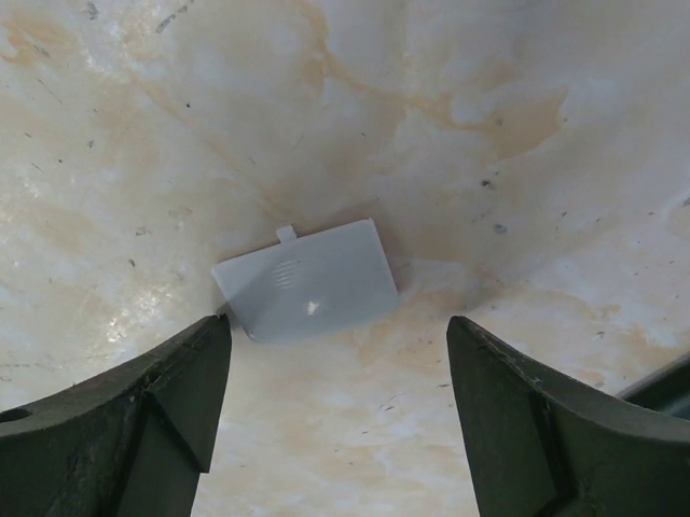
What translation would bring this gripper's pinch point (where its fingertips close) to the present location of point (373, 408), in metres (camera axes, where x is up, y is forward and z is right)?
(-0.038, 0.035, 0.014)

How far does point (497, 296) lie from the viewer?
0.15 meters

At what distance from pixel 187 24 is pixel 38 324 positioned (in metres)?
0.11

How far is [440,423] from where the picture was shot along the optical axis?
0.19 meters

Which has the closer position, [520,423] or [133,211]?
[520,423]

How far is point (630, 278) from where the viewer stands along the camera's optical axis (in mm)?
147

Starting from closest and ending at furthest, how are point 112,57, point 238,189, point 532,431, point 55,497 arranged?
point 55,497, point 532,431, point 112,57, point 238,189

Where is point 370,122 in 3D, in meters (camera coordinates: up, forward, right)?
(0.033, 0.113, 0.006)

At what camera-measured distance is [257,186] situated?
12.3 centimetres

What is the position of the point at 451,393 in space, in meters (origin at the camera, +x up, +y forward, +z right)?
(-0.052, 0.180, 0.041)

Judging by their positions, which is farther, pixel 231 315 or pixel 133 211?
pixel 231 315

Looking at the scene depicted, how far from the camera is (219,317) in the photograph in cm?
14.0

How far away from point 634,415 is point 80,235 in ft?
0.45

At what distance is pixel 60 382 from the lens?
16.8 cm

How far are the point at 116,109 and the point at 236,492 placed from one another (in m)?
0.18

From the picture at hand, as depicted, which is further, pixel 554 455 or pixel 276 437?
pixel 276 437

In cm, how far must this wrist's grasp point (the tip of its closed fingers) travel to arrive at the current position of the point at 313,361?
2.4

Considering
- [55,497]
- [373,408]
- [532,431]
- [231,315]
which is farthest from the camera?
[373,408]

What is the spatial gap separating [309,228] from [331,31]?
0.169ft

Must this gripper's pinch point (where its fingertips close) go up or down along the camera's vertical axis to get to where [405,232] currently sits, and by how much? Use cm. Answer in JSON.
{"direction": "up", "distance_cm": 2.9}

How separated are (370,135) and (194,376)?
73mm

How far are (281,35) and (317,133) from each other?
0.02 metres

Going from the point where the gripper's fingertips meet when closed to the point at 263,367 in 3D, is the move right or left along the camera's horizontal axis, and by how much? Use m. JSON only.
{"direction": "left", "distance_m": 0.026}

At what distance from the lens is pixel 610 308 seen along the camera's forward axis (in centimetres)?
15.5

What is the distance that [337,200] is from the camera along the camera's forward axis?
12.6cm

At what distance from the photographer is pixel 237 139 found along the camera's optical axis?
0.12m

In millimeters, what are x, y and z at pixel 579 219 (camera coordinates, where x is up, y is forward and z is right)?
(11, 133, 67)
